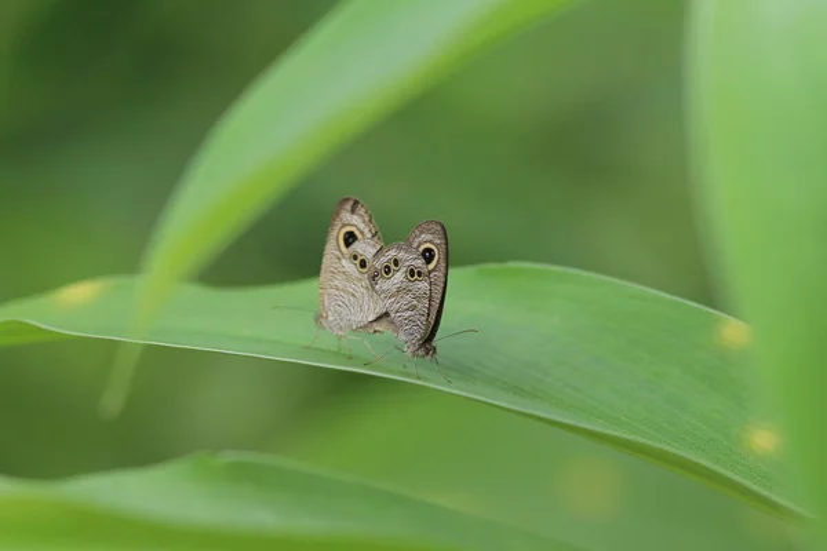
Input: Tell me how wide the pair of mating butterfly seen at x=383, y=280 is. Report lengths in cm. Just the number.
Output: 2.5
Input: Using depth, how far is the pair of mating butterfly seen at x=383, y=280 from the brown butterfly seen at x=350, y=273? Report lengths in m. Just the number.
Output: 0.007
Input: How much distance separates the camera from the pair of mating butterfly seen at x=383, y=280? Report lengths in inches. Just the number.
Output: 9.9
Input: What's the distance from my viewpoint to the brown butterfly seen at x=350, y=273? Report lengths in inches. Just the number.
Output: 10.0
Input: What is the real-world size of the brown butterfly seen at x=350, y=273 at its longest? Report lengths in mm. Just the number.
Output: 22
